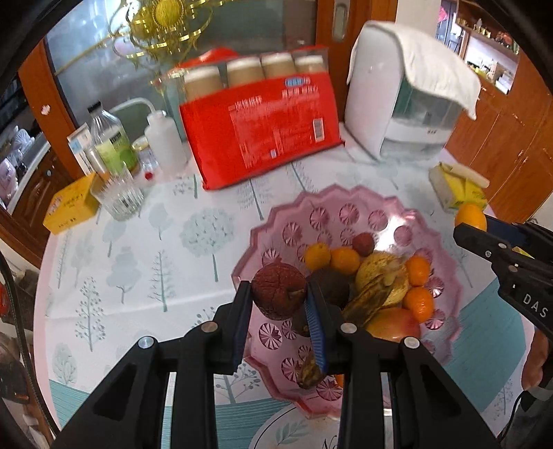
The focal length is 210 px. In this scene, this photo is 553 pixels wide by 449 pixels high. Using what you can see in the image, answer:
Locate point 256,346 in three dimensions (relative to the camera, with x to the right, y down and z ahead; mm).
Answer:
(-17, 103, 175)

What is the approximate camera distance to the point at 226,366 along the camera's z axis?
0.222ft

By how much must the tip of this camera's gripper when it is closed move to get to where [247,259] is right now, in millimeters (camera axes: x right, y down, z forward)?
(-29, -9, 88)

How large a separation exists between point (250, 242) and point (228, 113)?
194mm

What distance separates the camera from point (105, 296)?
25.1 cm

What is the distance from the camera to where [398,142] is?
13.93 inches

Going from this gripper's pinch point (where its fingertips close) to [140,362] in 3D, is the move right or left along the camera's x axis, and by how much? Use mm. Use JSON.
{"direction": "left", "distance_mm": 48}

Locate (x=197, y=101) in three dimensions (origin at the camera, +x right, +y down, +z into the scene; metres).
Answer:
(-0.109, -0.185, 0.240)

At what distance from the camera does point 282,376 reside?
16.3cm

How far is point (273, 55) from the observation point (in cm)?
26.3

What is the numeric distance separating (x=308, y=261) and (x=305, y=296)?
131 mm

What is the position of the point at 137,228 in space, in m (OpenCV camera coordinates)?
(-0.244, -0.011, 0.319)

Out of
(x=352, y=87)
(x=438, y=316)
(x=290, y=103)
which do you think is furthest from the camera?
(x=352, y=87)

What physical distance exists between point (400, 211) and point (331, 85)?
0.858ft

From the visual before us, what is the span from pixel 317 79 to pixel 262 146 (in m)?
0.163

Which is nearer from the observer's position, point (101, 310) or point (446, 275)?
point (446, 275)

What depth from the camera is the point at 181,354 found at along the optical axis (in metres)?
0.062

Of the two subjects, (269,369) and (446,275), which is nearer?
(269,369)

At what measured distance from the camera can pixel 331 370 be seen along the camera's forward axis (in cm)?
6.7

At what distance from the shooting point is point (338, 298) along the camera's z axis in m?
0.205

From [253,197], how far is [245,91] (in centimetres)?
17.3

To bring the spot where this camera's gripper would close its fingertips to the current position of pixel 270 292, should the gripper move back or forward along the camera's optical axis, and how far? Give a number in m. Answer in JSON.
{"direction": "back", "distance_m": 0.023}

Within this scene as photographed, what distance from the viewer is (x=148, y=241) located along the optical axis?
30.4cm

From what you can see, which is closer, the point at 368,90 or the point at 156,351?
the point at 156,351

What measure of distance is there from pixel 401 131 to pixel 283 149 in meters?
0.228

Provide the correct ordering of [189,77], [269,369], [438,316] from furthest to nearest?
[189,77] → [438,316] → [269,369]

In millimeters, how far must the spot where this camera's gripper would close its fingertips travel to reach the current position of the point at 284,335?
106
